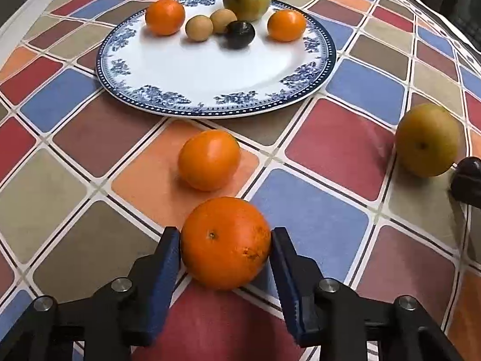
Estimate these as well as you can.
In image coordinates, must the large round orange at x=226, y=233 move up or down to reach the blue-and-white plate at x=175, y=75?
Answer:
Up.
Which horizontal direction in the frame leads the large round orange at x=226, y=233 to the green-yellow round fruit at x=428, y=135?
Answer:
Right.
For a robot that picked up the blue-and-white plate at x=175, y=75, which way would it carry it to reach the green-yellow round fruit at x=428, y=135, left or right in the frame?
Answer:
Right.
